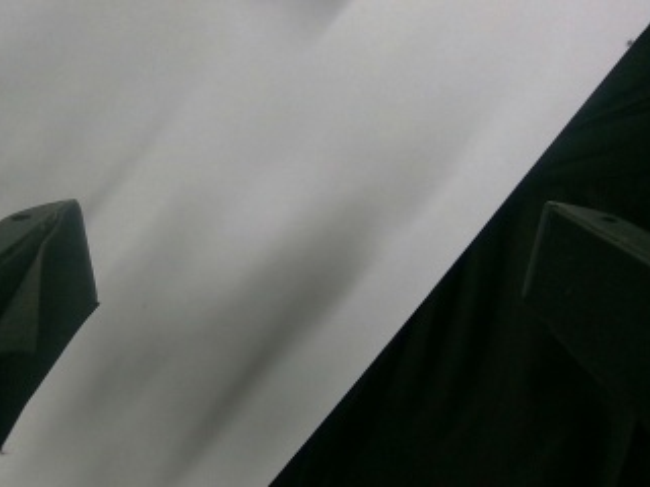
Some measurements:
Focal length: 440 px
1. depth of the spot at column 456, row 151
[millimetres]
135 mm
2. From where the camera sits, does the spot at column 490, row 319 lie nearer than the spot at column 504, row 191? (yes/no)
No
3. Depth ordering question: the spot at column 283, row 214 in front of the spot at column 5, row 281 relative to the camera? (yes/no)
No
4. What's the spatial distance between the spot at column 94, row 412 and the spot at column 283, row 214 (millimetres)?
77 mm
5. Could you estimate how far the spot at column 15, row 153 is from the camera (millimetres)?
99 mm
6. Camera distance of the spot at column 94, row 412 (millimetres)?
118 mm
7. Measure the spot at column 15, row 153 to the spot at column 5, row 281, straight line. [millimetres]
57 mm
